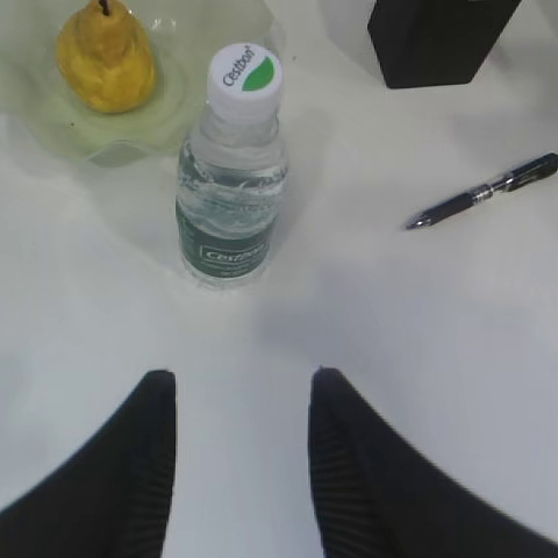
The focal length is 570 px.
Pushing the pale green wavy plate at (13, 87) to the bottle moves it, in depth from the camera, closer
The side of the image the bottle must move toward to reach the yellow pear is the left.
Since the pale green wavy plate at (13, 87) won't move, the bottle must go to the left in the image to meet it.
The way the yellow pear must go, vertically in the frame, to land at the bottle is down.
Considering only the image's vertical axis, the way the bottle lies from the pale green wavy plate at (13, 87) is down.
